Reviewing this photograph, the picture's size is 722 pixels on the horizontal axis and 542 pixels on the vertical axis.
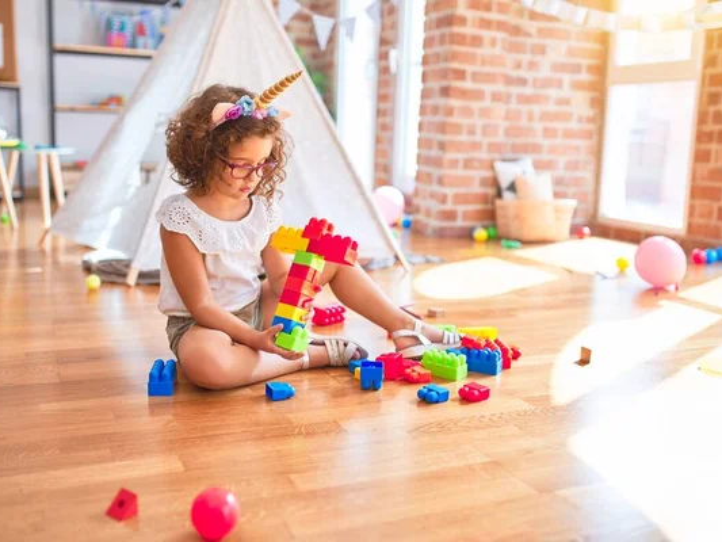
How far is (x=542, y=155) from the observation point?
414 cm

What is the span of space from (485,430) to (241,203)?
0.70m

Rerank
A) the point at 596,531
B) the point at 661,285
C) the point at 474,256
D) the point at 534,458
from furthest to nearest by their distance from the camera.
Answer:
the point at 474,256 > the point at 661,285 > the point at 534,458 > the point at 596,531

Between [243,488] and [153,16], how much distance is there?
526cm

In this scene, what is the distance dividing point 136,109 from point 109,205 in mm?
367

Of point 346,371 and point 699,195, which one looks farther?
point 699,195

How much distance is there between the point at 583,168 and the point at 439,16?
1.12 meters

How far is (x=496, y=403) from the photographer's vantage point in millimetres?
1544

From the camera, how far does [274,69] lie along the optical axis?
2.73 m

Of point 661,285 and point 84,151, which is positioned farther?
point 84,151

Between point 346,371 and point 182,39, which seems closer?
point 346,371

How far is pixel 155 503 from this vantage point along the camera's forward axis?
1092 millimetres

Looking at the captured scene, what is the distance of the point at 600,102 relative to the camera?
165 inches

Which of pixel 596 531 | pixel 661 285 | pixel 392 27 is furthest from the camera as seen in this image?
pixel 392 27

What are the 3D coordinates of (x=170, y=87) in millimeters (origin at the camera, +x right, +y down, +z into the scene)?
(-693, -666, 2866)

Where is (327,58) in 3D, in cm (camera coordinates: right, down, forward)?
(-24, -153, 571)

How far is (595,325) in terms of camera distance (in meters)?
2.20

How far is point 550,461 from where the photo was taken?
1.26 meters

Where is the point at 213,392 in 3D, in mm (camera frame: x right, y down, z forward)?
(-294, 241, 1571)

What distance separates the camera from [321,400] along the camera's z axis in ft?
5.06

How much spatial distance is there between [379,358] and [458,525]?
696 mm

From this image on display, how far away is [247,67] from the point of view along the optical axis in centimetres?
271

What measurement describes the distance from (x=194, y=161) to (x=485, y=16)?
8.67 feet
